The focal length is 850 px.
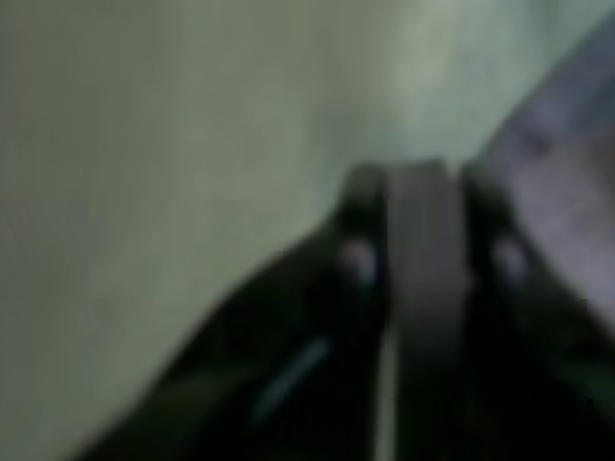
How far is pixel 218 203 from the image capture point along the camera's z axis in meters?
0.168

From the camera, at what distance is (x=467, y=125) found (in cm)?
17.0

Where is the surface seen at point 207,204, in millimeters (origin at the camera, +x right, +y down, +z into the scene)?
(-19, -5, 168)

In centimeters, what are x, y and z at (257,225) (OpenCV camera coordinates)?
(-0.9, -0.1, 16.6)

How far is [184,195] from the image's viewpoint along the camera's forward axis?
0.551 ft

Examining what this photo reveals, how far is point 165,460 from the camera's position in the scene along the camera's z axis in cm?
6.7

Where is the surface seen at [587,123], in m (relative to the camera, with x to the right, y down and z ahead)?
(0.060, -0.023, 0.175)

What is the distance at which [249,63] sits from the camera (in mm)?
173

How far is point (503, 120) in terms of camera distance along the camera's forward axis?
17.2 centimetres

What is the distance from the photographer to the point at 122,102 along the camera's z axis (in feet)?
0.564

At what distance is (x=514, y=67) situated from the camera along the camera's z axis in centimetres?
17.3

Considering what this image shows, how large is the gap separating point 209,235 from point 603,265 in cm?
8.2

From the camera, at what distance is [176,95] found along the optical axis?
0.564 ft
